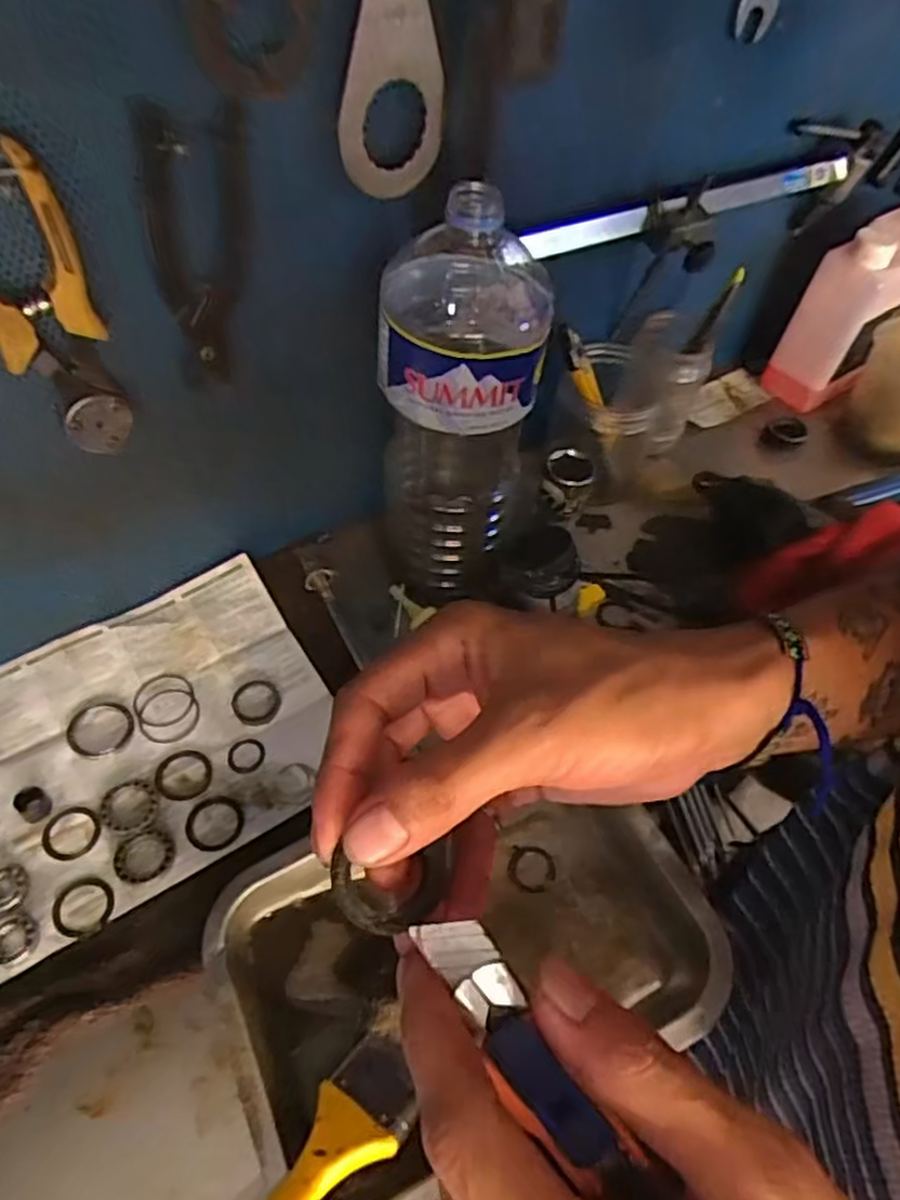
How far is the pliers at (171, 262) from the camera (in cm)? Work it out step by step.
Opposite edges: (184, 126), (198, 378)
Real size across the line of sight ≈ 14.0 cm
Size in pixels = √((198 − 184)² + (378 − 126)²) = 252 px
Focal length ≈ 740 px
Distance = focal length × real size ÷ size in pixels = 740 × 14.0 ÷ 252 = 41.1 cm
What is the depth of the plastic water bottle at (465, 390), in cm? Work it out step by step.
Opposite edges: (465, 180), (465, 592)
Real size across the line of sight ≈ 28.7 cm
Size in pixels = 592 − 180 = 412 px
Distance = focal length × real size ÷ size in pixels = 740 × 28.7 ÷ 412 = 51.5 cm
